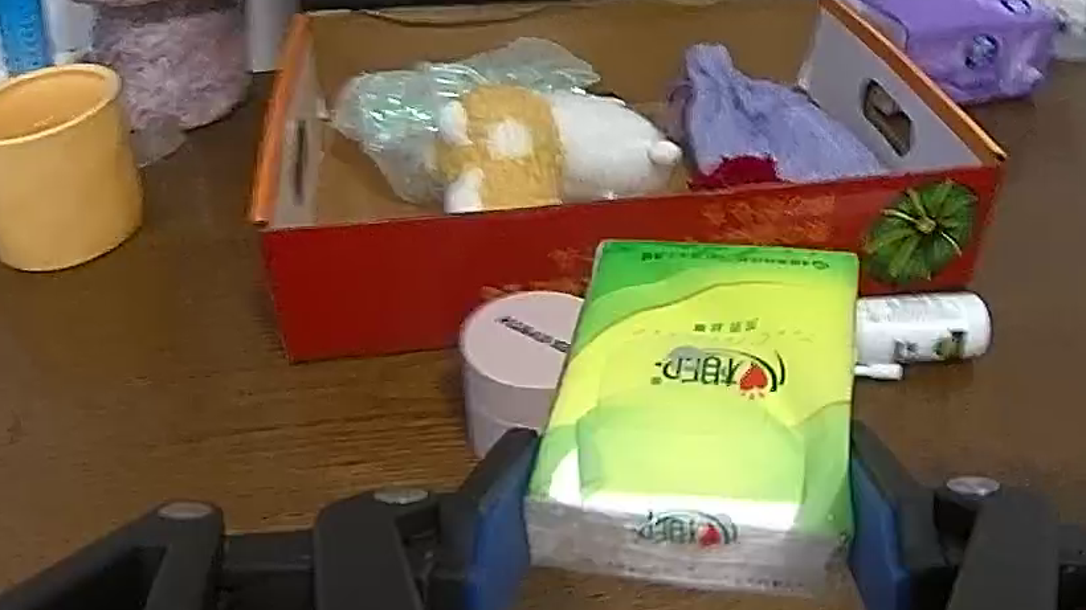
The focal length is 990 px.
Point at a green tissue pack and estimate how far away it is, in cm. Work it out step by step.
Pixel: (694, 447)
Endpoints: (554, 403), (848, 424)
Apparent span = sqrt((848 - 554)^2 + (424 - 403)^2) = 295 px
Real span: about 4.4 cm
Distance = focal length * real span / apparent span = 990 * 4.4 / 295 = 14.8 cm
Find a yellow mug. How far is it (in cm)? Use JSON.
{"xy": [39, 155], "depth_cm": 40.7}
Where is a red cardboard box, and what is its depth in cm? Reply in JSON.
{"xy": [370, 274], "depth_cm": 38.1}
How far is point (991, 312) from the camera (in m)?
0.46
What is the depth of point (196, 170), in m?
0.53
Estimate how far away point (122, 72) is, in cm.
54.1
